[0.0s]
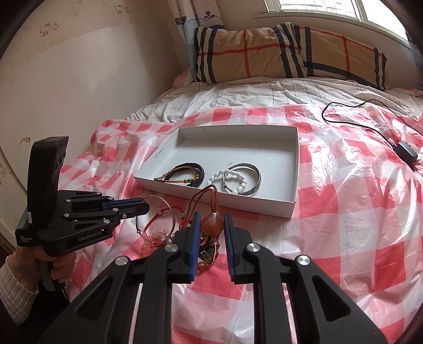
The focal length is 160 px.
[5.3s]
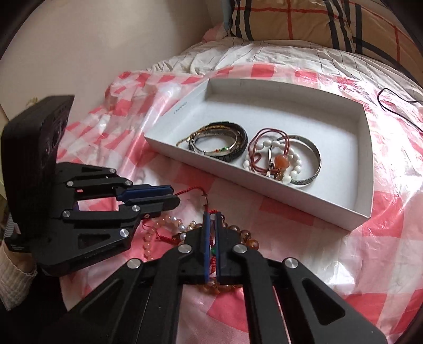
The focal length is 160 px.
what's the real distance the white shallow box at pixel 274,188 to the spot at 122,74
about 73.5 cm
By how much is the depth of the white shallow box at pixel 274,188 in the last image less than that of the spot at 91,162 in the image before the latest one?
31.9 cm
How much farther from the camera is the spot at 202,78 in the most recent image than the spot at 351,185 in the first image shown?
26.2 cm
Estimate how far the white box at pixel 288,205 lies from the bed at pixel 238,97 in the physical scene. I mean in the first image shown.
about 57.2 cm
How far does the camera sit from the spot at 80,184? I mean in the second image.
about 11.4 cm
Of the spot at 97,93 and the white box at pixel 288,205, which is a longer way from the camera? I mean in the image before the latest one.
the spot at 97,93
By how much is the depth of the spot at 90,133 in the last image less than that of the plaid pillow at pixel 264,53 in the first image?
27.0 cm
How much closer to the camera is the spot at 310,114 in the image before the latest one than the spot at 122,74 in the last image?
13.3 cm
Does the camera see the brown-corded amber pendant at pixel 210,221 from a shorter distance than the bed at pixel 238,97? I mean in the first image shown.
yes
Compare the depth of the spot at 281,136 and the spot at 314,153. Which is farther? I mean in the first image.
the spot at 281,136
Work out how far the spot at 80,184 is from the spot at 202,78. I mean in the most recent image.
about 44.7 cm
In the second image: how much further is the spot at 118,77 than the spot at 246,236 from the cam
about 36.5 cm
